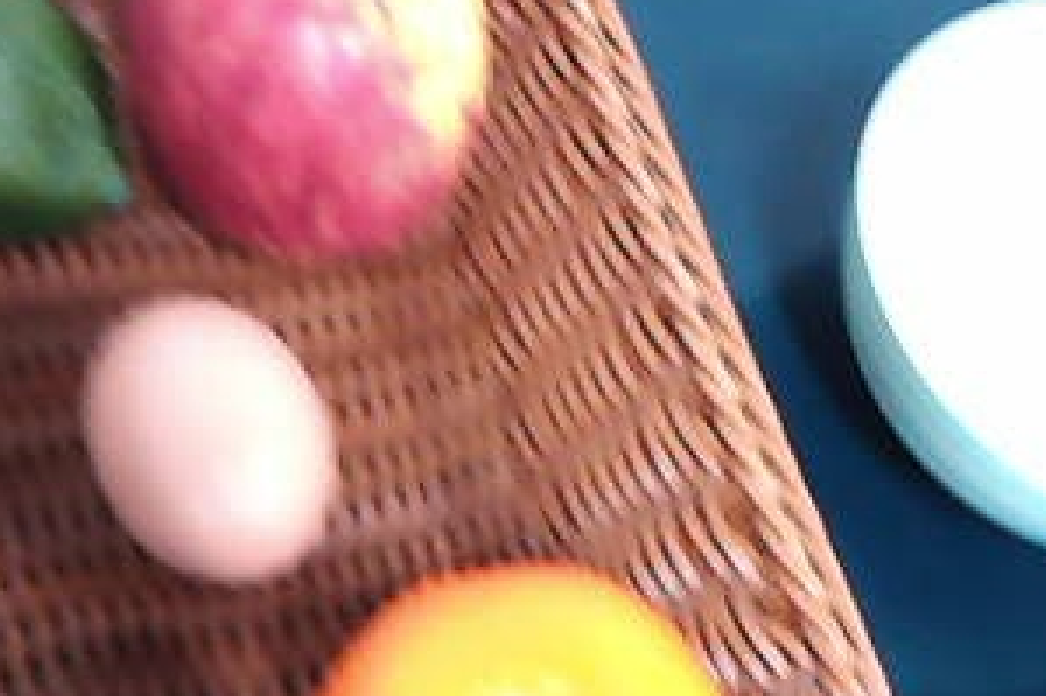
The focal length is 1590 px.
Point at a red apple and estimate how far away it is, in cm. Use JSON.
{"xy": [302, 5], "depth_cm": 29.1}
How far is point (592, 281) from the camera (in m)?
0.331
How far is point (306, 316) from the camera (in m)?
0.348
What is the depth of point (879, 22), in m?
0.438
